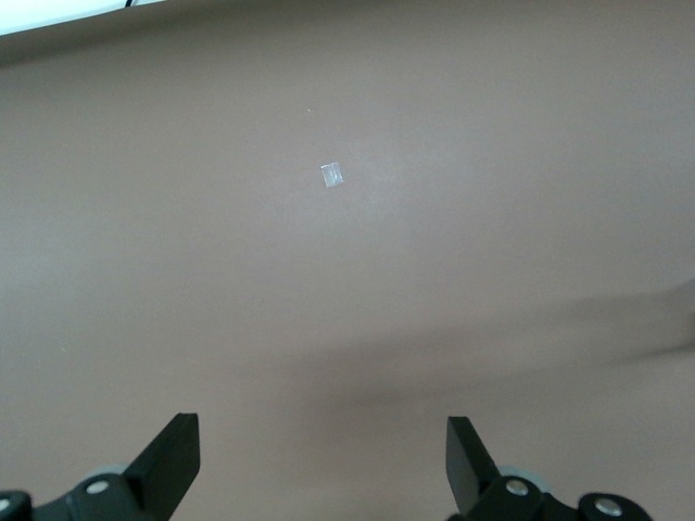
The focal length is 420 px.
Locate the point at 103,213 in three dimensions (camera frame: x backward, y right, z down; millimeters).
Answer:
(-594, -351, -74)

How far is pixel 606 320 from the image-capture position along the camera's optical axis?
548 millimetres

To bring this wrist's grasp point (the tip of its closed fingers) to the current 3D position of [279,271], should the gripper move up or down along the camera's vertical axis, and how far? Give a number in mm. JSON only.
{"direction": "up", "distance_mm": 53}

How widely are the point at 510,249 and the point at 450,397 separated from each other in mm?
216

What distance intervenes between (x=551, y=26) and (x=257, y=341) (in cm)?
56.4

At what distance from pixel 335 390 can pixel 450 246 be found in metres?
0.252

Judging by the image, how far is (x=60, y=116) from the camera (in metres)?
0.589

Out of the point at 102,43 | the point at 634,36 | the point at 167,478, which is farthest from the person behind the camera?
the point at 102,43

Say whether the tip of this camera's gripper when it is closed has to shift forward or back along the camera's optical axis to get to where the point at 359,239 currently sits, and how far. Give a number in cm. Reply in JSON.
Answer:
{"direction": "forward", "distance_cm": 40.3}

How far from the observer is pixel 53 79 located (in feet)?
1.922

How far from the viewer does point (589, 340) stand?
0.551 m

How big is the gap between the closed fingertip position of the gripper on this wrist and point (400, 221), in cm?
42.2

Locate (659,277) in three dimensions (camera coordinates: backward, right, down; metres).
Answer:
(-0.539, 0.399, 0.016)

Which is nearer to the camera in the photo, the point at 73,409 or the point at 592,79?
the point at 592,79

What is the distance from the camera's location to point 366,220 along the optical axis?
1.853 feet

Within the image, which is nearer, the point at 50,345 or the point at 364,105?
the point at 364,105

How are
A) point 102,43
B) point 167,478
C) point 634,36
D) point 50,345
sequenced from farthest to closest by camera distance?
point 50,345
point 102,43
point 634,36
point 167,478

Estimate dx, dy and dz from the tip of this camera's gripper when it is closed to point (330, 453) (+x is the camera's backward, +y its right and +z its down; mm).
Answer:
(-426, -18, 203)

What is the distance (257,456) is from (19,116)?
592mm

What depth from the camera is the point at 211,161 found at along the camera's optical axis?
576 millimetres

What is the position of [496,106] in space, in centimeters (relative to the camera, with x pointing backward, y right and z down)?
(-54.1, 18.9, -20.5)

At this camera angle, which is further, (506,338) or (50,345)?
(50,345)

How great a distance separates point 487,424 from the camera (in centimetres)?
56.9

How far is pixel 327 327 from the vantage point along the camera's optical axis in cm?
57.9

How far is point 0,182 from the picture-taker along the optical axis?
60.3 centimetres

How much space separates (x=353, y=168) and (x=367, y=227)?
80mm

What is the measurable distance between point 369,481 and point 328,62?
22.68 inches
